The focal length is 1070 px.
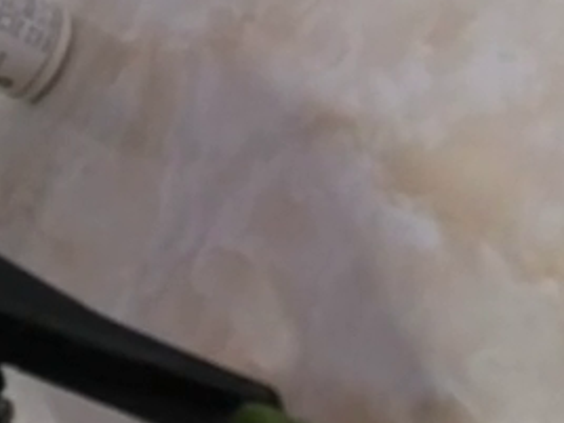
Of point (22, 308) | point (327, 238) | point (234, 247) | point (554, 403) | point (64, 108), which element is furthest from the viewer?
point (64, 108)

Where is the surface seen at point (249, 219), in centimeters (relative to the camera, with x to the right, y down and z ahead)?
(-0.7, 0.2, 22.5)

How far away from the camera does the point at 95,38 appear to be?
32.0cm

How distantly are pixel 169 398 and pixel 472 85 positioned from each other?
0.249ft

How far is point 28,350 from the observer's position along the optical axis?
0.583 feet

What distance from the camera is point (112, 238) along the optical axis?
0.872 feet

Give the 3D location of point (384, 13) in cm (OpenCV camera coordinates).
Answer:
(2.1, -4.0, 21.7)

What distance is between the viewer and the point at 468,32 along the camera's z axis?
0.195m

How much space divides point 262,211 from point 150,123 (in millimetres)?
63

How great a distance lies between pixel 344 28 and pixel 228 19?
0.156ft

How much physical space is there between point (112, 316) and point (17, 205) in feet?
0.261

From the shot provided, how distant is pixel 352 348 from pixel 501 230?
0.035 metres

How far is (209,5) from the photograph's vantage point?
0.900ft

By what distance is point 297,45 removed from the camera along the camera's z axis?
236 mm

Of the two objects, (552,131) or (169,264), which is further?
(169,264)

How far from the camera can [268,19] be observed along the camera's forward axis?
0.818 ft

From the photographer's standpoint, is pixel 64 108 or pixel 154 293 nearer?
pixel 154 293

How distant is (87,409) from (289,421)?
0.095 metres

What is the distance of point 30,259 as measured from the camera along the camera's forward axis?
11.67 inches

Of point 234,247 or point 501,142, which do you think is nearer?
point 501,142

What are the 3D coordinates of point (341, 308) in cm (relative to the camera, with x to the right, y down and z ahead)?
(1.1, 1.7, 19.3)

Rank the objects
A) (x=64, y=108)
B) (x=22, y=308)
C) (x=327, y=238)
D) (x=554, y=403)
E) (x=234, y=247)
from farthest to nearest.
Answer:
(x=64, y=108) > (x=234, y=247) > (x=327, y=238) > (x=22, y=308) > (x=554, y=403)

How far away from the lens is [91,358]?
0.575 ft
